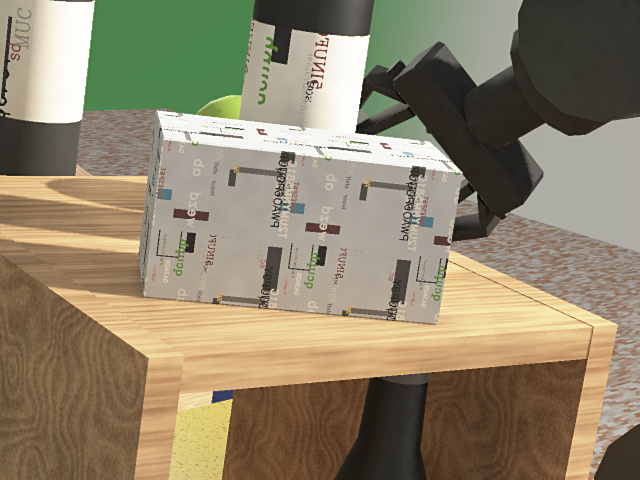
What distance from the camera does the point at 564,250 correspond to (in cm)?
541.0

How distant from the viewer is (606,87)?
36.91 inches

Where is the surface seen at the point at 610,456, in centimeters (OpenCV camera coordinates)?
(18.6, 13.9, 101.7)

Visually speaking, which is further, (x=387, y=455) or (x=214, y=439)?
(x=214, y=439)

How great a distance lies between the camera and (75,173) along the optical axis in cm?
101.2

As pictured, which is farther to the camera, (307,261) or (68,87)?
(68,87)

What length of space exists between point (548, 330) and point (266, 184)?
154mm

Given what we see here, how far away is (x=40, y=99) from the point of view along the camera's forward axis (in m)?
0.969

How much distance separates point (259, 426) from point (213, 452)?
10.64 inches

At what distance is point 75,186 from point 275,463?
0.224 metres

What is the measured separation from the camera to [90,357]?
0.663 metres

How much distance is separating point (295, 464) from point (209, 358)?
0.347 meters

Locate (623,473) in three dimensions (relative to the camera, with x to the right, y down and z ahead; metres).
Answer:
(0.194, 0.149, 1.014)

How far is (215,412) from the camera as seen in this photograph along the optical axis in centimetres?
135.5

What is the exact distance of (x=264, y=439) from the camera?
1.000 meters

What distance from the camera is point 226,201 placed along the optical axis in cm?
69.6

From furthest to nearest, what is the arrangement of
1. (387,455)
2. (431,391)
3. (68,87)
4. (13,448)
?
1. (68,87)
2. (431,391)
3. (387,455)
4. (13,448)
